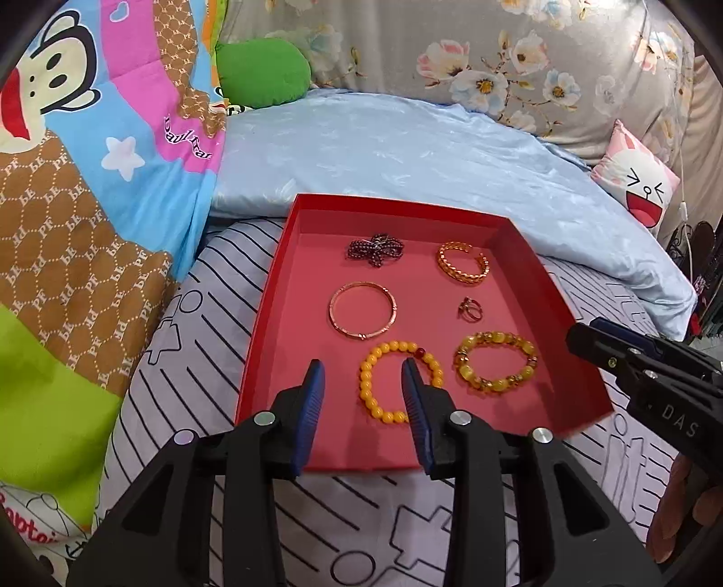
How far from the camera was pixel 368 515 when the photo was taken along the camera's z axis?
0.124 m

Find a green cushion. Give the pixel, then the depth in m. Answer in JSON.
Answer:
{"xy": [262, 72], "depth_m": 0.582}

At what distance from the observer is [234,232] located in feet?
0.937

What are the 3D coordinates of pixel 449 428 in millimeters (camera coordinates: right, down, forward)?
(26, 40, 72)

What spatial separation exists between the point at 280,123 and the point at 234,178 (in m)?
0.290

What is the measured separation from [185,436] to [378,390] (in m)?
0.137

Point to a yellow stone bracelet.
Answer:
[495, 364]

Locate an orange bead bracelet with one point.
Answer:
[364,384]

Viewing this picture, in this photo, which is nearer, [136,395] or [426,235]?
[136,395]

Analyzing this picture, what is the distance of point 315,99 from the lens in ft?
2.282

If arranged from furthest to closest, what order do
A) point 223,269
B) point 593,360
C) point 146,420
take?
point 223,269
point 146,420
point 593,360

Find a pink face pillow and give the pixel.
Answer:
[637,190]

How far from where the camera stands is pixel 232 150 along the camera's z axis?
1.183 ft

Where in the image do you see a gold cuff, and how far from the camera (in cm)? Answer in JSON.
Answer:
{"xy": [462, 267], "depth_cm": 28.1}

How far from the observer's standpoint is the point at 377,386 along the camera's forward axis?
7.25 inches

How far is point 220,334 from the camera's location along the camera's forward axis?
19.6 cm

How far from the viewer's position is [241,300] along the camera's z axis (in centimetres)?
22.3

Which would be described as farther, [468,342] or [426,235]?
[426,235]

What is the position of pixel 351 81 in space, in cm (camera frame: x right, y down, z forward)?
(-3.6, -75.0, 77.3)

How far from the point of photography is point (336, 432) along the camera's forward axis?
0.159 meters

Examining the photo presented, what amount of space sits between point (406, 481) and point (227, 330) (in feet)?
0.553

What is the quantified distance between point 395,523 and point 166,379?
18.2 cm

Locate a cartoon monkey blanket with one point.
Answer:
(91,158)
